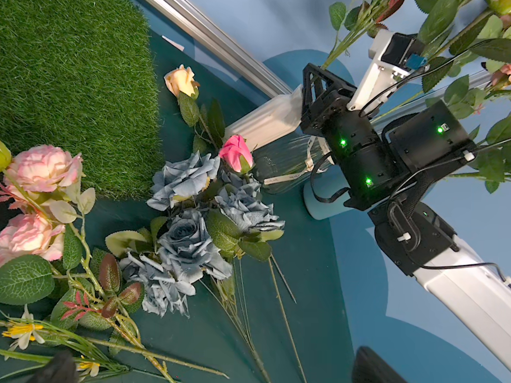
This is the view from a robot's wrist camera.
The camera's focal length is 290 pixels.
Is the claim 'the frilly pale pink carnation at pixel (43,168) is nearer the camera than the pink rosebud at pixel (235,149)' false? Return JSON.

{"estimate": "no"}

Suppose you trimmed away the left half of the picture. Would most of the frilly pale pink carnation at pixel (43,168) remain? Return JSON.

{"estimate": "no"}

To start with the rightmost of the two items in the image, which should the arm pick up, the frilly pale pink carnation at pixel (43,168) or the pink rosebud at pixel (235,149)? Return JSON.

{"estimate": "the pink rosebud"}

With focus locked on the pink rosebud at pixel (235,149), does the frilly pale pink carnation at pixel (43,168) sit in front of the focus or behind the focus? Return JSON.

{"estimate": "in front of the focus"}

